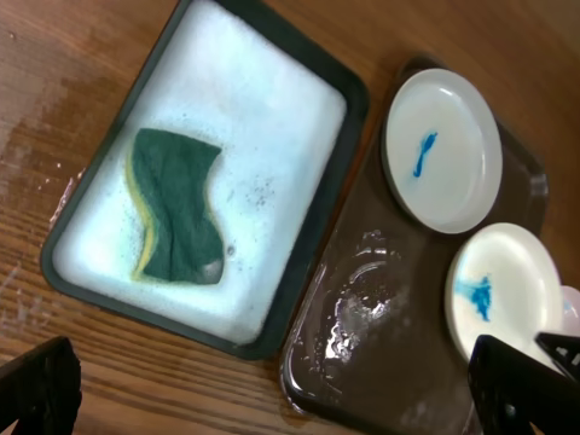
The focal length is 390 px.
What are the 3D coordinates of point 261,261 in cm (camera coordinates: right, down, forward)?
(-2.6, 3.9, 34.8)

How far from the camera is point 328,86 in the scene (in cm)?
39.3

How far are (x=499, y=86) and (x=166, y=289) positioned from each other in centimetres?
49.7

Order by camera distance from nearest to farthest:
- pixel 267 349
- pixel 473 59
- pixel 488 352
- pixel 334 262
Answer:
pixel 488 352
pixel 267 349
pixel 334 262
pixel 473 59

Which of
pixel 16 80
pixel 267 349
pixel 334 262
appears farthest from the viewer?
pixel 334 262

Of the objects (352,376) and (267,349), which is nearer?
(267,349)

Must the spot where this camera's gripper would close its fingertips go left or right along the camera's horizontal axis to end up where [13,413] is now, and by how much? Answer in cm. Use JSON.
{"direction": "left", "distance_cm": 4.7}

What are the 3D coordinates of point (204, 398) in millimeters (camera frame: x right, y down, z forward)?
(-71, 151, 323)

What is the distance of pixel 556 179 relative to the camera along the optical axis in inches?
22.88

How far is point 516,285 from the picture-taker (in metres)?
0.508

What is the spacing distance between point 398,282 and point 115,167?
0.302m

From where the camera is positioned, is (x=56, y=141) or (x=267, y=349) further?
(x=267, y=349)

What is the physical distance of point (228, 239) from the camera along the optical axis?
0.334 metres

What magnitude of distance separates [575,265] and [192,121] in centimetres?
59.2

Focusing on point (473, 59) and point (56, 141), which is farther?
point (473, 59)

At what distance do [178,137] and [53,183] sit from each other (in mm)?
96

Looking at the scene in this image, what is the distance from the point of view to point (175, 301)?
0.308 metres

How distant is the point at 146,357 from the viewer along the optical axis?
30.3cm

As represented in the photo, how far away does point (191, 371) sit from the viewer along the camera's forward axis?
0.319m

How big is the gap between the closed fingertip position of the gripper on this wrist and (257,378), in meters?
0.275

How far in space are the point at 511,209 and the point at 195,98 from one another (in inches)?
16.98

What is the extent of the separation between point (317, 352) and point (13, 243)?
268 mm

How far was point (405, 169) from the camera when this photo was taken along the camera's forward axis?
436 mm

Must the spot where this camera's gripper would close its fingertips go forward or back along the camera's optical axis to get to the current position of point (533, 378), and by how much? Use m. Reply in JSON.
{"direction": "back", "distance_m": 0.021}

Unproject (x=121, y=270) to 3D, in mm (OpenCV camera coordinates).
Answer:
(-128, 40, 291)

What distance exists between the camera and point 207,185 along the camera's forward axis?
1.063 feet

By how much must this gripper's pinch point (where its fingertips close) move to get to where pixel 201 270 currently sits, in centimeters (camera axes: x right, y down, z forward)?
(-6.2, 0.5, 19.7)
